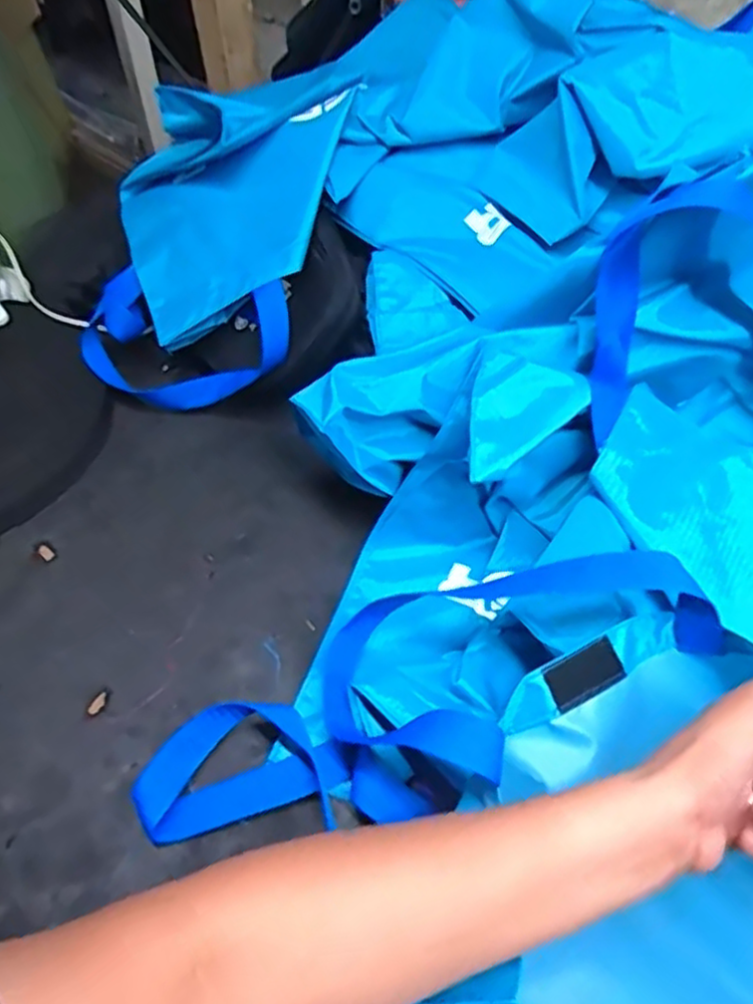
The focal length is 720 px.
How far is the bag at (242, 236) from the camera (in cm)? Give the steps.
Edges: (190, 89), (190, 410)
True span ≈ 29.2 cm
Apparent span = 410 − 89 = 321 px
Distance from the camera = focal length × true span ÷ apparent span = 720 × 29.2 ÷ 321 = 65.5 cm
